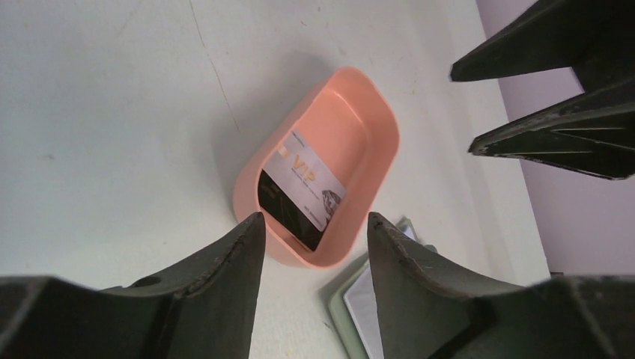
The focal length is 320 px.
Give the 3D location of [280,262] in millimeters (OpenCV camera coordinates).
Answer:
(-31, 65, 254)

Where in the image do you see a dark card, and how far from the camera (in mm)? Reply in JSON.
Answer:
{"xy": [278, 208], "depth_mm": 261}

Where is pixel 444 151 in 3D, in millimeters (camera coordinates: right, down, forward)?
(186, -44, 476)

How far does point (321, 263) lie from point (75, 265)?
155 millimetres

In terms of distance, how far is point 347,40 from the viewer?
0.376 metres

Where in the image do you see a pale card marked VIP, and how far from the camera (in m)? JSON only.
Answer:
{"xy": [308, 182], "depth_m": 0.290}

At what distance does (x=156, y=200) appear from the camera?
0.209m

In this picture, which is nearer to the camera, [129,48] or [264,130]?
[129,48]

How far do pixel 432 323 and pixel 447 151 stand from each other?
1.500 feet

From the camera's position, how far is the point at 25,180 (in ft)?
0.556

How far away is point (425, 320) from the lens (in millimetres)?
68

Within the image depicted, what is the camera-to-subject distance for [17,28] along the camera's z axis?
0.180 meters

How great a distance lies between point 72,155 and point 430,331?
0.209m

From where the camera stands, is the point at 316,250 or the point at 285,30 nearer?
the point at 316,250

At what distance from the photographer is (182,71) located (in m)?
0.238

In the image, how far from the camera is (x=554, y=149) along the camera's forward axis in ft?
0.571

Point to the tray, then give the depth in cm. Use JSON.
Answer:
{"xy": [359, 127], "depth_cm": 35.2}

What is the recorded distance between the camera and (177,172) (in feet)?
0.725

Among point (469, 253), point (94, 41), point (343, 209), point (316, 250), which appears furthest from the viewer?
point (469, 253)

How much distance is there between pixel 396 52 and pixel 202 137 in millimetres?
316
